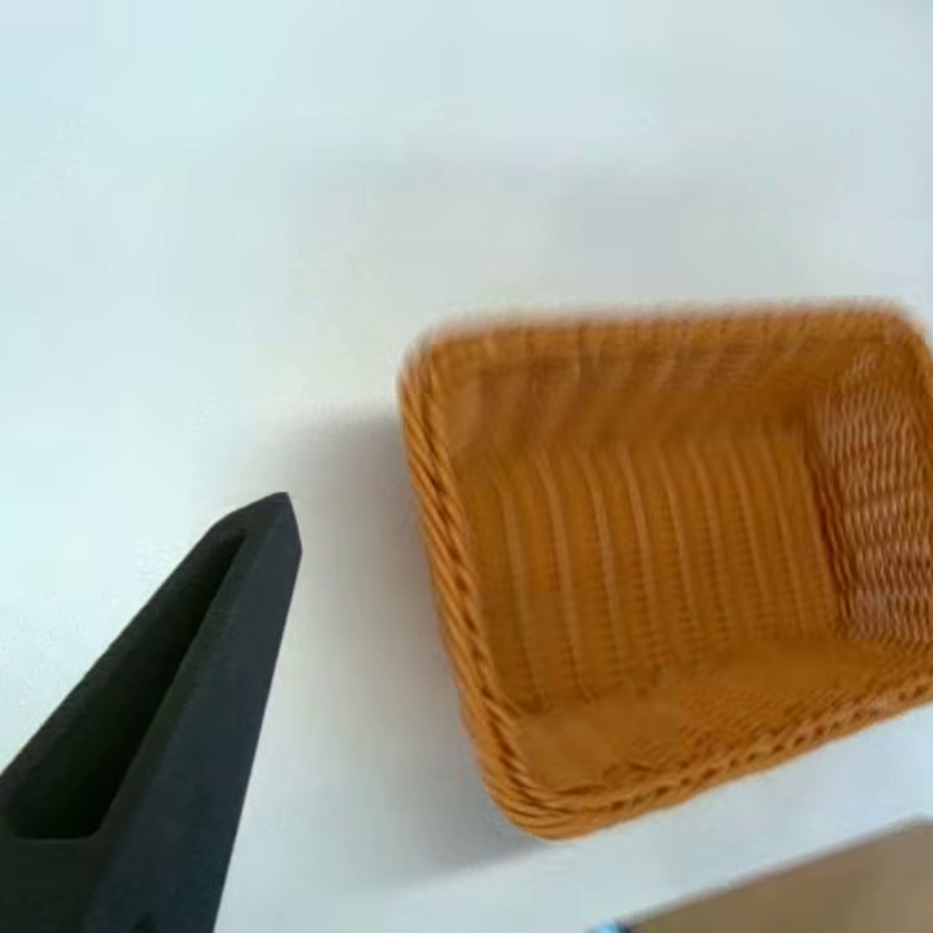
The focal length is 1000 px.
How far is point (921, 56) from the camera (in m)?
0.705
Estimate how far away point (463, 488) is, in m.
0.458
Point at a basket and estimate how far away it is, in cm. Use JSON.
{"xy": [889, 460], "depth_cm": 51.9}
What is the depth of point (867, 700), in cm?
44.8
